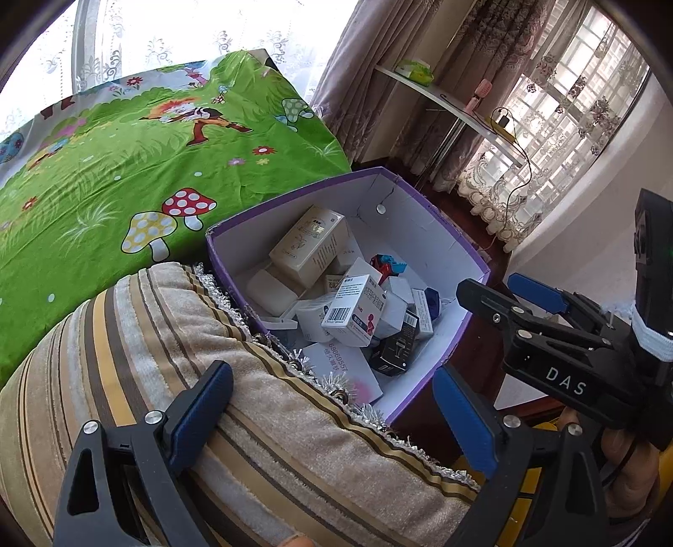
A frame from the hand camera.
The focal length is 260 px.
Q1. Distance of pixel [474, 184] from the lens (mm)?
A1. 1418

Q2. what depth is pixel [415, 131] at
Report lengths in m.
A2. 1.378

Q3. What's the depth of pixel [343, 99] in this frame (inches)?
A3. 32.9

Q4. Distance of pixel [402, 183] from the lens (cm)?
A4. 38.2

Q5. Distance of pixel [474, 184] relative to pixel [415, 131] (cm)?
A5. 51.5

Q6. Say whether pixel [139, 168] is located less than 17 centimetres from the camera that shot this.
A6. No.

